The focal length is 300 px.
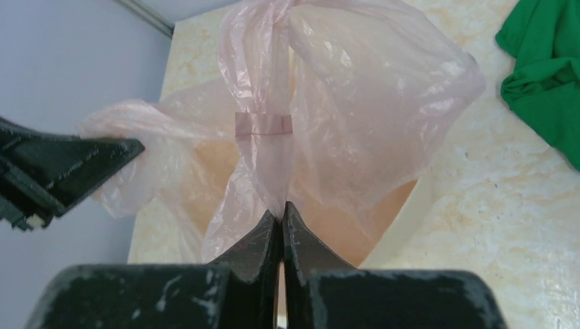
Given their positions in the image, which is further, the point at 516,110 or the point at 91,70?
the point at 91,70

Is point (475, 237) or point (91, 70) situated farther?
point (91, 70)

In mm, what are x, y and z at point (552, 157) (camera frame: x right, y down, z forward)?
(339, -12, 376)

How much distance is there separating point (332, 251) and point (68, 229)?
794mm

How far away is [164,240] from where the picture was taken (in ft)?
2.245

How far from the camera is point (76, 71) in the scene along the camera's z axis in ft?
2.233

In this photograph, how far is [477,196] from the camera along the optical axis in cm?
40.8

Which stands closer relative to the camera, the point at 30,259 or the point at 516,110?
the point at 516,110

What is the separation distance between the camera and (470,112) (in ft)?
1.424

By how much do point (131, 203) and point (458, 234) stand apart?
0.411 m

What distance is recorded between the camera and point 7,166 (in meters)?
0.208

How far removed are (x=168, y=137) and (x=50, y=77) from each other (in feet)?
1.891

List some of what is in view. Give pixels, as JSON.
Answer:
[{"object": "film", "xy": [343, 103]}]

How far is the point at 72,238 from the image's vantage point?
67.9 cm

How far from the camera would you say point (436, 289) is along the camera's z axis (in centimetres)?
3.2

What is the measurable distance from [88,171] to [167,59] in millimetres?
686

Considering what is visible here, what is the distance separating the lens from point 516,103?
0.393 meters

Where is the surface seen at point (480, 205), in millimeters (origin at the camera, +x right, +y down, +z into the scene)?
(262, 53, 403)
